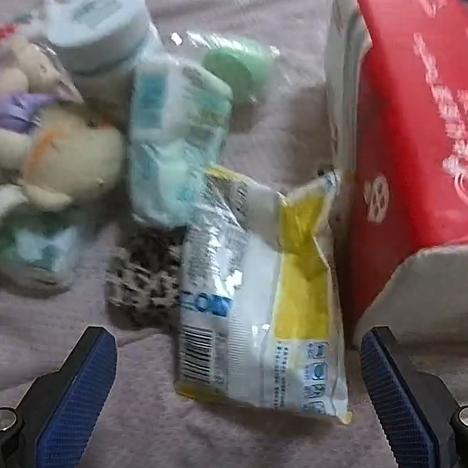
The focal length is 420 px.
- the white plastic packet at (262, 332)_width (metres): 0.06
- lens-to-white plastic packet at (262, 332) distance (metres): 0.16
